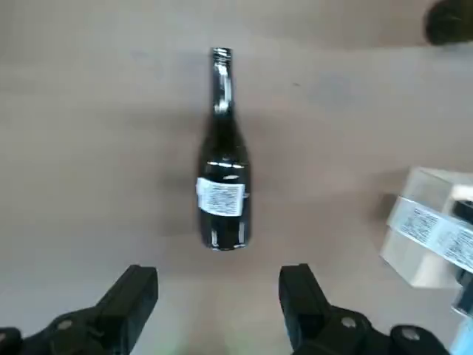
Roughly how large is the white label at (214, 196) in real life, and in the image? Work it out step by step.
Actual span ~ 6.8 cm
Opposite edges: (197, 194), (242, 201)
Span in the image = sqrt((242 - 197)**2 + (201 - 194)**2) = 46 px
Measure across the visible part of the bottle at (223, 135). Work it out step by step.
Actual span ~ 29.3 cm
Opposite edges: (223, 48), (223, 250)
Span in the image = 250 - 48 = 202 px
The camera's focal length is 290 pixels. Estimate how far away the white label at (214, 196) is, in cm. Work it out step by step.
Distance from the camera = focal length * actual span / span in the image = 290 * 6.8 / 46 = 42.9 cm
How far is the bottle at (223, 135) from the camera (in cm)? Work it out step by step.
Distance from the camera = focal length * actual span / span in the image = 290 * 29.3 / 202 = 42.1 cm
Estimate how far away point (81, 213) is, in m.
0.475
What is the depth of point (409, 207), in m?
0.464
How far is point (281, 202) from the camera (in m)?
0.525
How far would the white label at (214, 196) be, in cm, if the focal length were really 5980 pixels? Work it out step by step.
Distance from the camera = focal length * actual span / span in the image = 5980 * 6.8 / 46 = 884.0 cm
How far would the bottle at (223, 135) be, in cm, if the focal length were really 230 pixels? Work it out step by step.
Distance from the camera = focal length * actual span / span in the image = 230 * 29.3 / 202 = 33.4 cm
